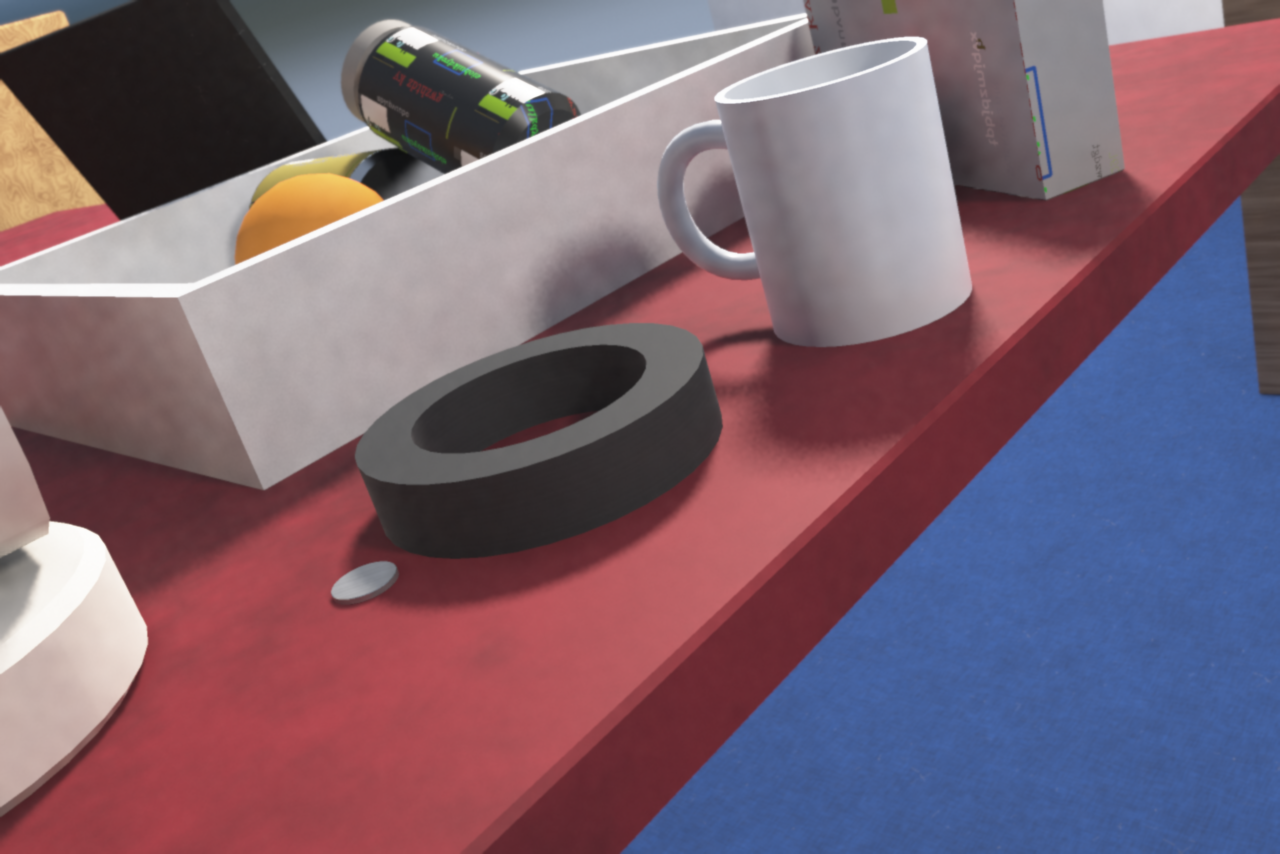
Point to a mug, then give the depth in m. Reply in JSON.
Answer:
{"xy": [834, 194], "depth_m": 0.383}

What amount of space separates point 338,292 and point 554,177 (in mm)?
116

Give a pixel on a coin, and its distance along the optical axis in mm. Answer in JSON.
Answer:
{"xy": [364, 583], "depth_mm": 337}

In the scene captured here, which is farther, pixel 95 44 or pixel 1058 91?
pixel 95 44

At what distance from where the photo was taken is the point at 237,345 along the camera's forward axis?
425 mm

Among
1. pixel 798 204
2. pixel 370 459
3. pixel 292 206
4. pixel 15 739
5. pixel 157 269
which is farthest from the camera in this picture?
pixel 157 269

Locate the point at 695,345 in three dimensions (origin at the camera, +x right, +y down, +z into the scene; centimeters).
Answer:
(1.7, -2.5, 37.3)

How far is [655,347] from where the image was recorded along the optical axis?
38.2 centimetres

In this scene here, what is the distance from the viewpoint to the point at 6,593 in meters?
0.314

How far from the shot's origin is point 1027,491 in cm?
177.9

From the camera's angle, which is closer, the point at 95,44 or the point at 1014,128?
the point at 1014,128

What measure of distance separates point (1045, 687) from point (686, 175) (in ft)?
3.293

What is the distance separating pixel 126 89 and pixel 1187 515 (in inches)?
54.00

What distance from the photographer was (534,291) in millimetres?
516

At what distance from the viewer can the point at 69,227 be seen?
1540 millimetres

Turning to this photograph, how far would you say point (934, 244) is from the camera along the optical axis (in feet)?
1.299

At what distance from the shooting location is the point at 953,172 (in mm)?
543

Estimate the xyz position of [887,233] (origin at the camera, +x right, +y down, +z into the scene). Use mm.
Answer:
(79, -62, 388)

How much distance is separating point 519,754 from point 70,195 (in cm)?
200.3
